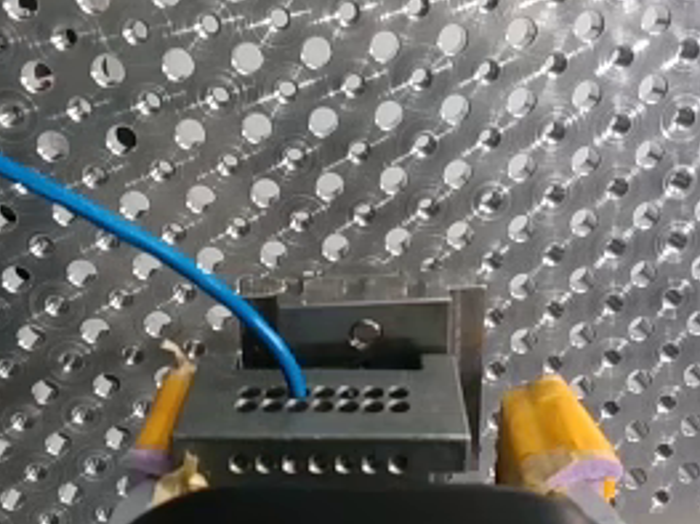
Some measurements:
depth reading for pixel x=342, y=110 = 24 centimeters
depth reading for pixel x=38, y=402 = 27 centimeters
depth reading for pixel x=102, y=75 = 23 centimeters
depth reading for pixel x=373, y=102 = 24 centimeters
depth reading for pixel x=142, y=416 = 27 centimeters
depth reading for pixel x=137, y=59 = 23 centimeters
